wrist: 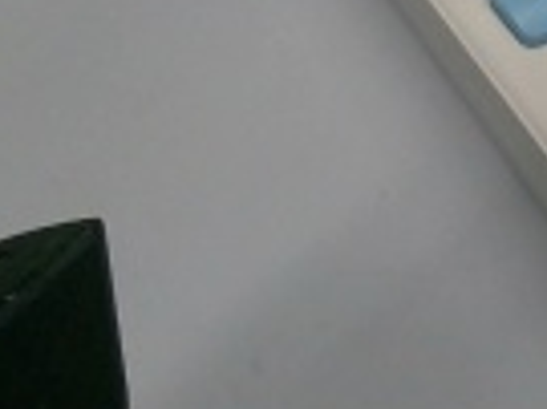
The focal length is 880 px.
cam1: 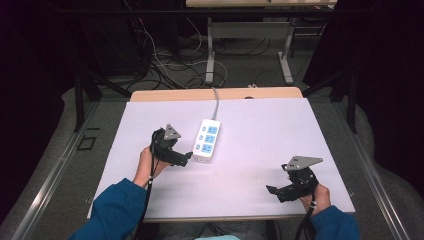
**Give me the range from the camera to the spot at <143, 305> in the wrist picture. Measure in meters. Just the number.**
0.206

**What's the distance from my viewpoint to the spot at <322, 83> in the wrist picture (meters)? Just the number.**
0.222

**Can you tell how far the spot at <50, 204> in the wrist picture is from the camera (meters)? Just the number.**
0.229

